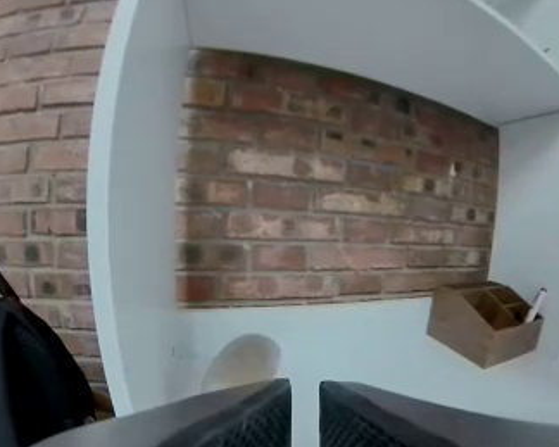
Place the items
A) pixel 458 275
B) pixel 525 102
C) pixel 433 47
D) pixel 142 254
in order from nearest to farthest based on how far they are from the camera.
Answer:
pixel 142 254 < pixel 433 47 < pixel 525 102 < pixel 458 275

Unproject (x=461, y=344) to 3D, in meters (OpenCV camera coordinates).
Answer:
(0.337, 0.219, 0.384)

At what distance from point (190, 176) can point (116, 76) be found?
1.007 feet

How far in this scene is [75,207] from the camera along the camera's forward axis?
40.8 centimetres

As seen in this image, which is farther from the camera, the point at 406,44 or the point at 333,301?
the point at 333,301

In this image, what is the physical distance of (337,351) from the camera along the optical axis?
0.439 meters

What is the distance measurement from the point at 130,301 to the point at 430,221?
0.626 metres

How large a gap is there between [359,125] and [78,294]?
0.643 meters

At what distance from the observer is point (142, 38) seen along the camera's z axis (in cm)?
17.5

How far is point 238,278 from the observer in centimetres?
48.1

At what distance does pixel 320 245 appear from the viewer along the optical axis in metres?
0.514

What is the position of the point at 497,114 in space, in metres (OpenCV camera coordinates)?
(0.483, -0.262, 0.462)

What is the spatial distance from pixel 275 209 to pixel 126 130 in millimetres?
334

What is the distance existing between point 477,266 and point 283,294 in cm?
58.0

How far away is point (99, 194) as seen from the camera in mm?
152

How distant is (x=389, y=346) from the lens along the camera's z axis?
1.500ft

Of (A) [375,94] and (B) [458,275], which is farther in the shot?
(B) [458,275]

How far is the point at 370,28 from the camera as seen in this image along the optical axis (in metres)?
0.314

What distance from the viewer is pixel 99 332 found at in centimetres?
15.3

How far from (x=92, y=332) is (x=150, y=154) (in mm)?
400

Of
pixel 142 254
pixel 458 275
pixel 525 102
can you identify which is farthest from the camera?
pixel 458 275

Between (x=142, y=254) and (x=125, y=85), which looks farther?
(x=142, y=254)

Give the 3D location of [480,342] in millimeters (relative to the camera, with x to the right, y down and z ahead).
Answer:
(345, 199, 344)
